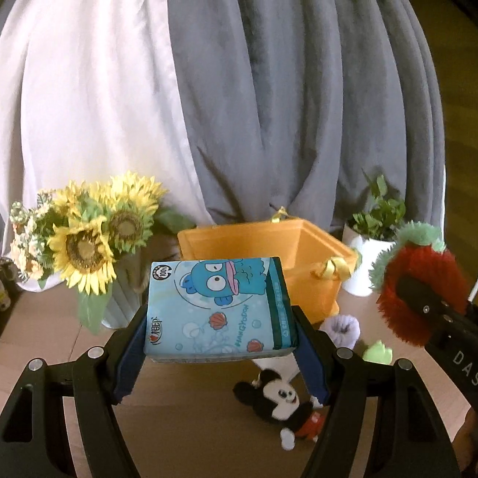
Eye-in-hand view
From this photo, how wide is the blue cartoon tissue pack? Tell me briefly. Around 6.3 centimeters, I'd say.
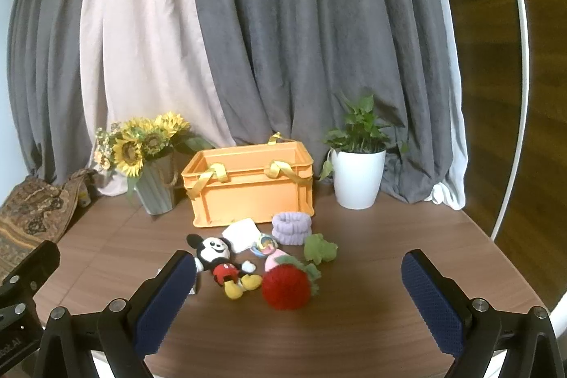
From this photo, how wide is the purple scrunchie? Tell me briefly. Around 7.9 centimeters, I'd say.
